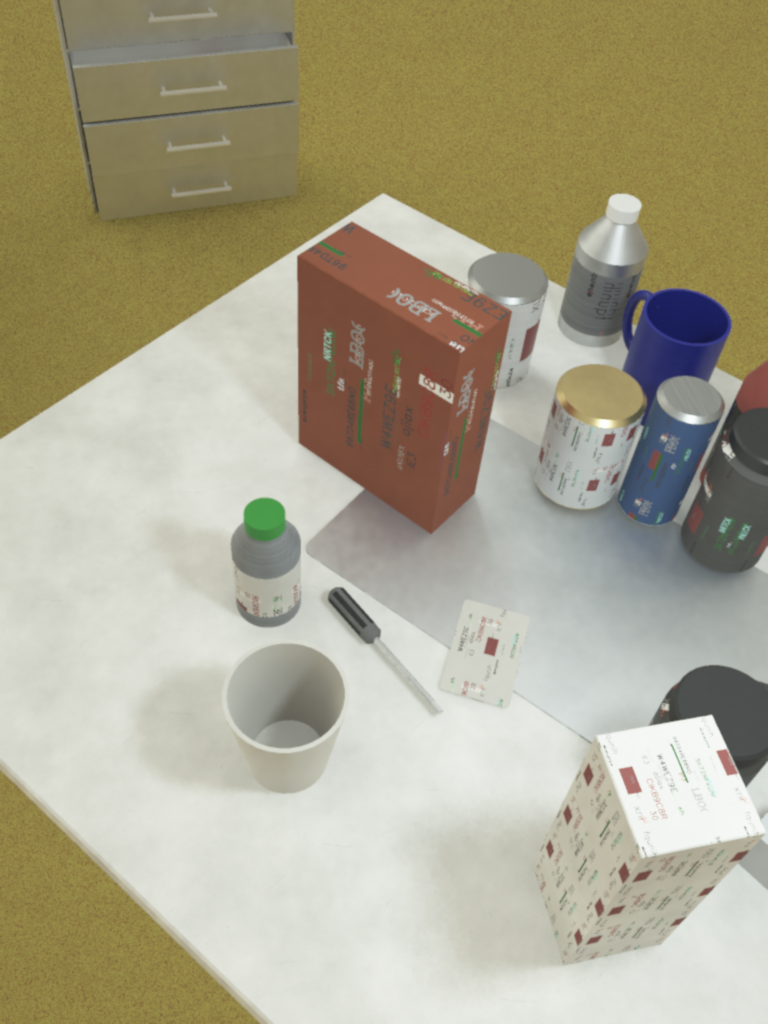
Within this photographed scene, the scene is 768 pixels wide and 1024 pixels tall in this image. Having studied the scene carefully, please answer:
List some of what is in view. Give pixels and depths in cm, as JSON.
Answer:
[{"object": "box", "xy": [395, 372], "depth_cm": 74.3}]

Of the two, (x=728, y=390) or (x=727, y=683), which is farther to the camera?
(x=728, y=390)

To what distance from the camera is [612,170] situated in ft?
9.603

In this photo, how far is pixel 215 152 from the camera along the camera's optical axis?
99.75 inches

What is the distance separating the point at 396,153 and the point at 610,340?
2.107 meters

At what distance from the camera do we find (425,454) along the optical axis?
2.553 feet

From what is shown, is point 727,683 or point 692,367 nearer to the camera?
point 727,683

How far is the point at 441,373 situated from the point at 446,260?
419 mm

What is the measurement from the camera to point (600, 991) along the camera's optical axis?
0.622 m

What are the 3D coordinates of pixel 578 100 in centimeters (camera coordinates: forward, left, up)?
(317.6, -62.3, 131.9)

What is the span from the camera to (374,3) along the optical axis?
352.3cm

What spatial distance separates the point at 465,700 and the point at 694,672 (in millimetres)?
192

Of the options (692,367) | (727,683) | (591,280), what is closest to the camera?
(727,683)

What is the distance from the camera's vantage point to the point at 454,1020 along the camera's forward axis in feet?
1.988

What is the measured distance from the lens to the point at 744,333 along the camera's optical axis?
2.487 m

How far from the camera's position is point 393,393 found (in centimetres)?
76.0

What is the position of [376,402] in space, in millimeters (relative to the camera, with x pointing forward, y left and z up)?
(781, 6, 86)

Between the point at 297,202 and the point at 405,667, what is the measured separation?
221.6cm
